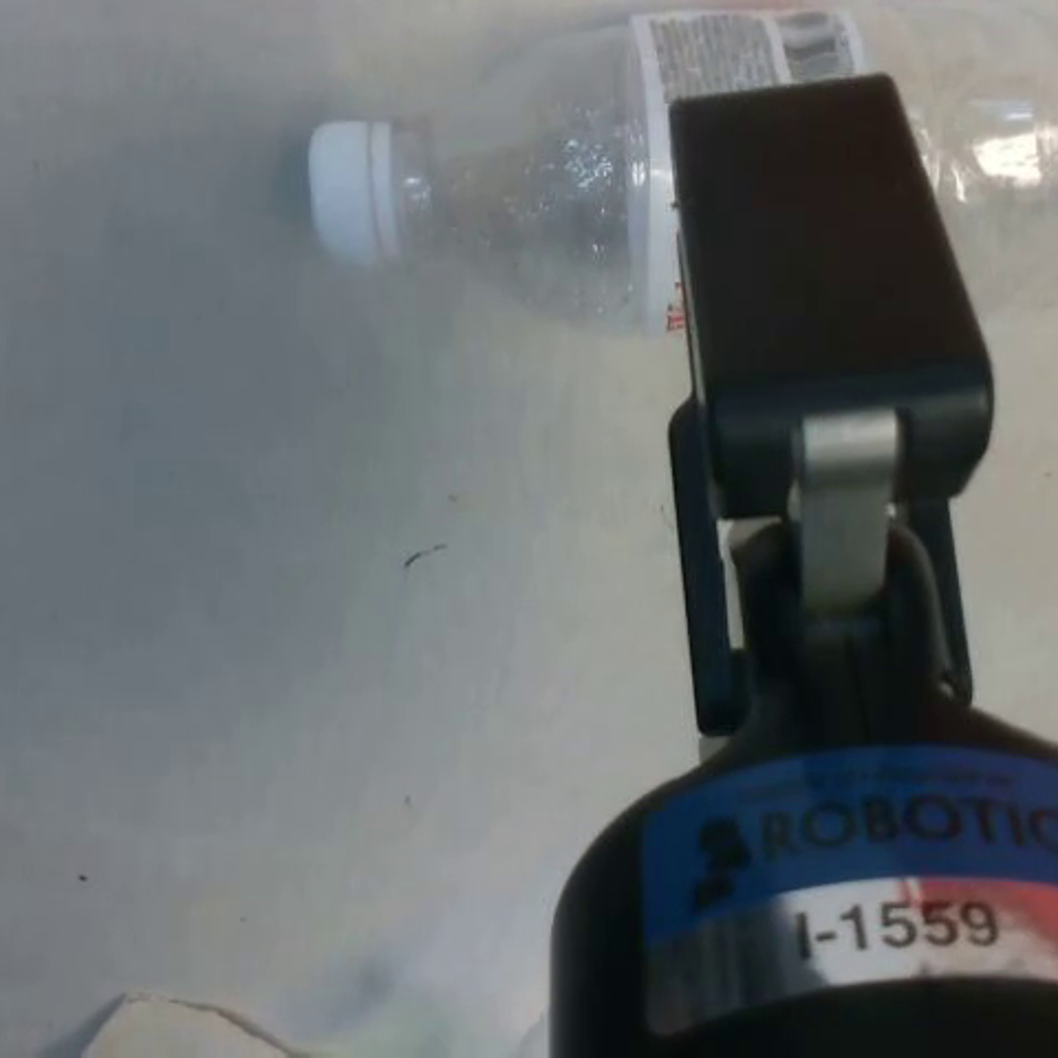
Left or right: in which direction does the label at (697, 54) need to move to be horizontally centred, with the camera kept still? left
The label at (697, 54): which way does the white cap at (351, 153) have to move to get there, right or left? right
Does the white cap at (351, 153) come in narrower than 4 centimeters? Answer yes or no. yes
